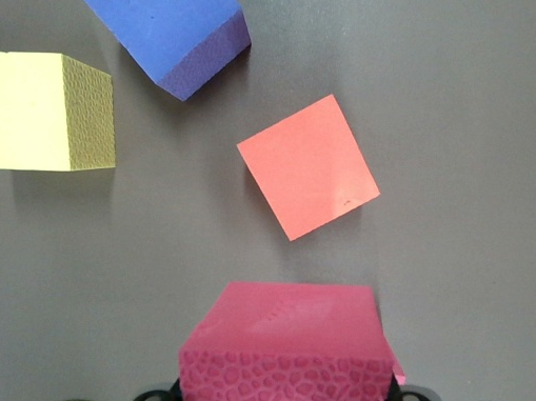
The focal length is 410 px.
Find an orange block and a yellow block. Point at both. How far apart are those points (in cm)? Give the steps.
Orange block: pixel (306, 163), depth ≈ 22.7 cm
Yellow block: pixel (44, 103), depth ≈ 21.2 cm
Difference in the image plane ≈ 14.0 cm
Depth difference = 22.7 - 21.2 = 1.5 cm
Total distance = √(difference in the image plane² + depth difference²) = √(14.0² + 1.5²) = 14.1 cm
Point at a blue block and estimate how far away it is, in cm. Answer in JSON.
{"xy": [175, 18], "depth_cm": 21.0}
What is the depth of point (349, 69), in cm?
27.8
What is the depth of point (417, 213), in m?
0.30
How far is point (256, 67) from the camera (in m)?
0.27
